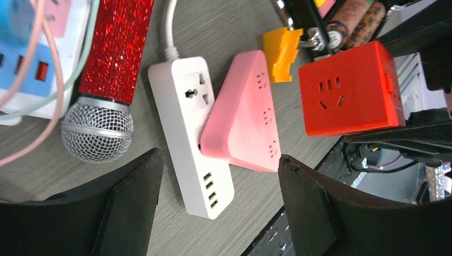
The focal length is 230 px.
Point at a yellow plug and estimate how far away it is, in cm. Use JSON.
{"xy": [281, 39], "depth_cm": 28.1}
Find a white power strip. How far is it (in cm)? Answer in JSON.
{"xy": [179, 77], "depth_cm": 19.8}
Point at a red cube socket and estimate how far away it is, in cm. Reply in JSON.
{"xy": [349, 82], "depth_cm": 16.3}
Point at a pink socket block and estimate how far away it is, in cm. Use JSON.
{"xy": [239, 137], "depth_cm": 21.5}
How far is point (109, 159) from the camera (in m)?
0.178
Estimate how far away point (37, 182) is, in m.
0.183
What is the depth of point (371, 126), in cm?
15.3
